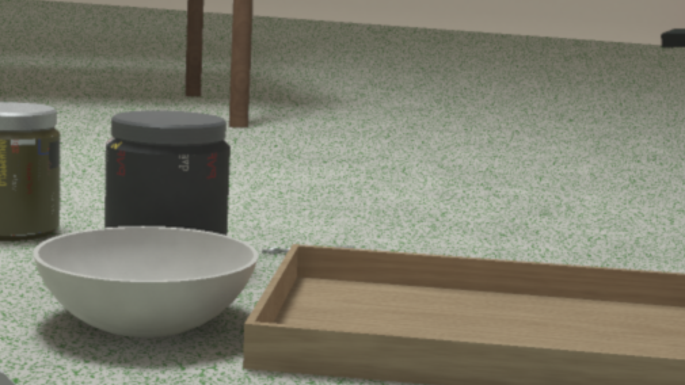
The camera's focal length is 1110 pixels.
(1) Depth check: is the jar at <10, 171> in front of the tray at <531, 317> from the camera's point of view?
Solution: nope
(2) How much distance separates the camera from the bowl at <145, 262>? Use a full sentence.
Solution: The bowl at <145, 262> lies at roughly 29.0 inches from the camera.
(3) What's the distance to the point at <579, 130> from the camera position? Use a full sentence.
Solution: From where the picture was taken, the point at <579, 130> is about 68.7 inches away.
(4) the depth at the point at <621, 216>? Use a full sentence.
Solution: The point at <621, 216> has a depth from the camera of 43.1 inches.
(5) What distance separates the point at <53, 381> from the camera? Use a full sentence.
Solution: The point at <53, 381> sits 22.9 inches from the camera.
